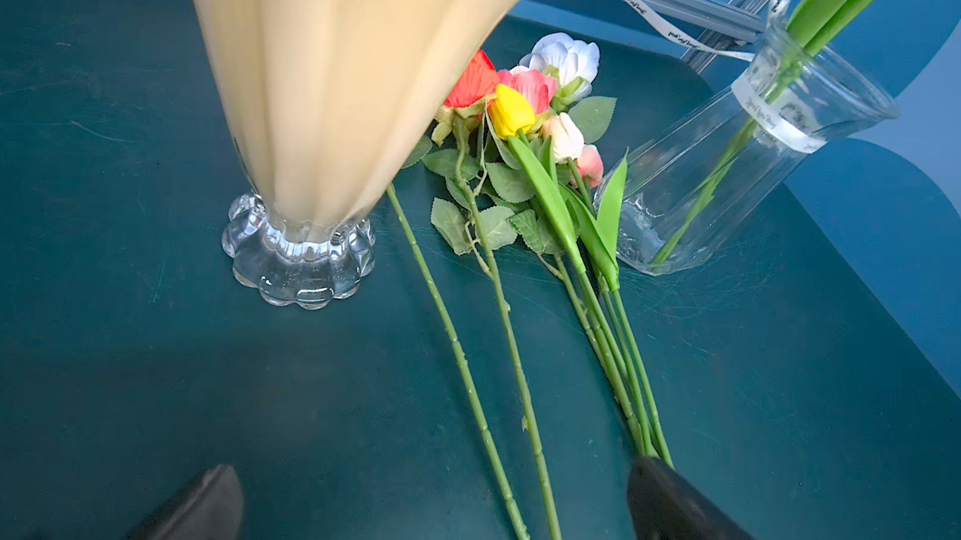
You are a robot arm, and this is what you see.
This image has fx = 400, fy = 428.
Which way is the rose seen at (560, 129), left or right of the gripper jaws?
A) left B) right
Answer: B)
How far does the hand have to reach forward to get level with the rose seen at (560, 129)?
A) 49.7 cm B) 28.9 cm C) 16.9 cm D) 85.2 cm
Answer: B)
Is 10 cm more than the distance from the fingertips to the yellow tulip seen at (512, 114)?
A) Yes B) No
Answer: B)
